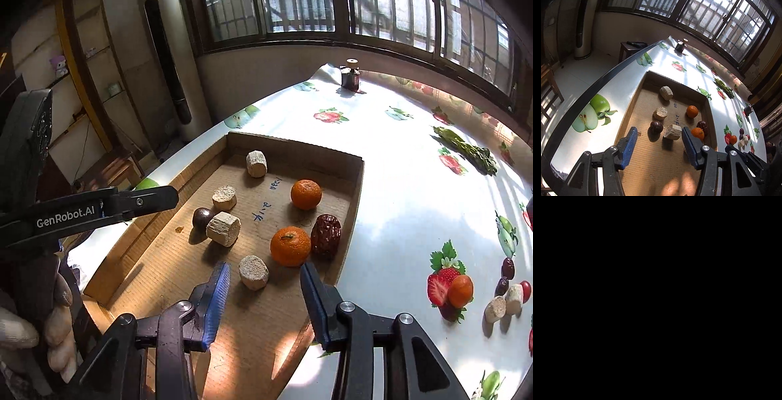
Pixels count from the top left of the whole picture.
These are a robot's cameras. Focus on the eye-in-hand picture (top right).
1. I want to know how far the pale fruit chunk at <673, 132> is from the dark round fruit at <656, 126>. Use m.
0.032m
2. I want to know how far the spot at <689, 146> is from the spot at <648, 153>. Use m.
0.104m
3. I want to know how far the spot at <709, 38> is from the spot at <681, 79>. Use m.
1.247m
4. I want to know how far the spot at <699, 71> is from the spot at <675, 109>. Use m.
0.357m
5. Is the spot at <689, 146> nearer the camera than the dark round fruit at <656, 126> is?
yep
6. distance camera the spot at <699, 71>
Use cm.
50.7cm
